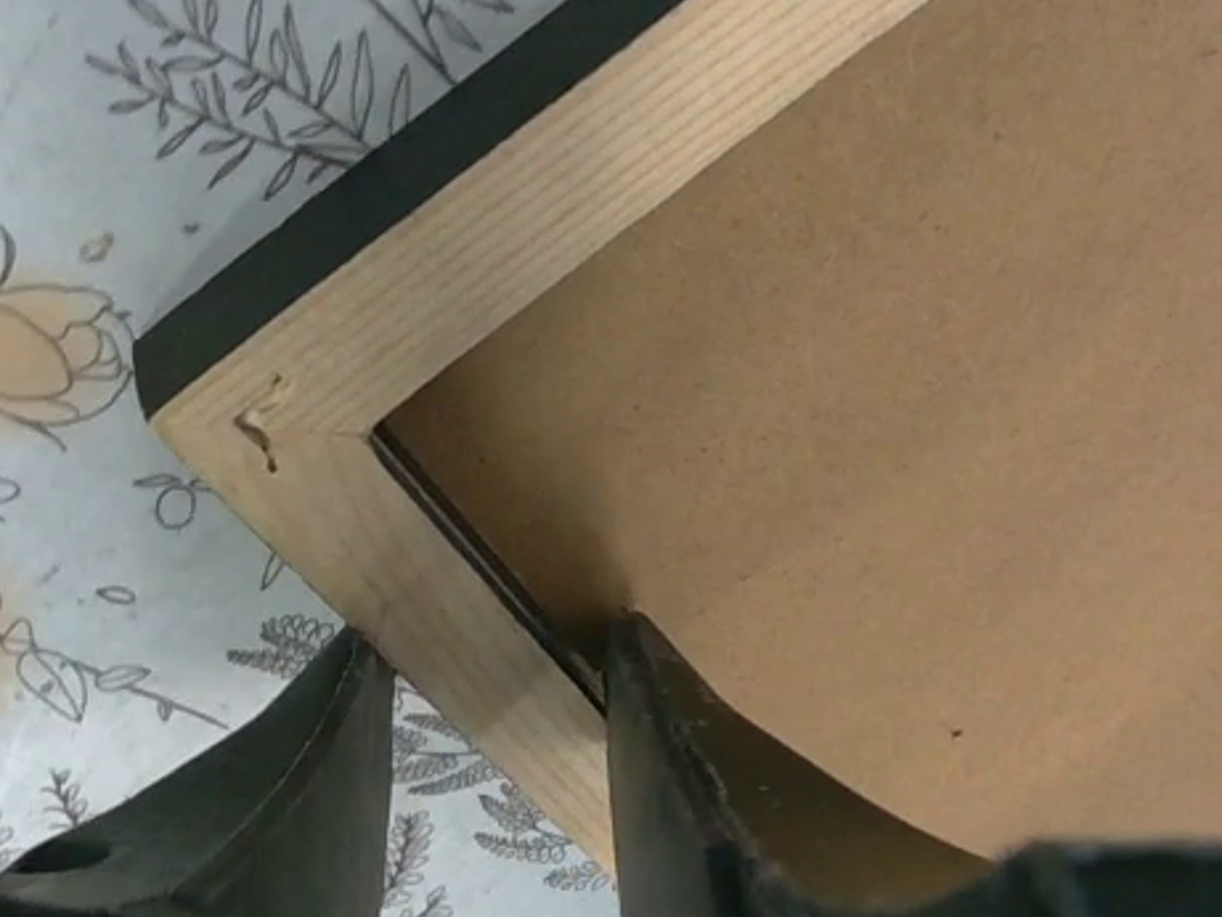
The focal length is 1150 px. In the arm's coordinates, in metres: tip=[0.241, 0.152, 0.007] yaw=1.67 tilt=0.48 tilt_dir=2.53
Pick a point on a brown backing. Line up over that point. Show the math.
Brown backing: pixel (1058, 414)
Going straight down, the gripper lands at: (498, 641)
Gap right in the image ~ 0.081 m
Gap up in the image ~ 0.020 m
Image right, in the arm's axes = (cos(yaw), sin(yaw)) = (cos(1.67), sin(1.67)) = (-0.099, 0.995)
Image up, in the arm's axes = (-sin(yaw), cos(yaw)) = (-0.995, -0.099)
Move = gap right * image right + gap up * image up = 0.081 * (-0.099, 0.995) + 0.020 * (-0.995, -0.099) = (-0.028, 0.079) m
Goal = tip + move = (0.241, 0.152) + (-0.028, 0.079) = (0.213, 0.231) m
Distance to move = sqrt((-0.028)**2 + 0.079**2) = 0.084 m
Lined up before moving (within 0.02 m)? 0.084 >= 0.02, so no
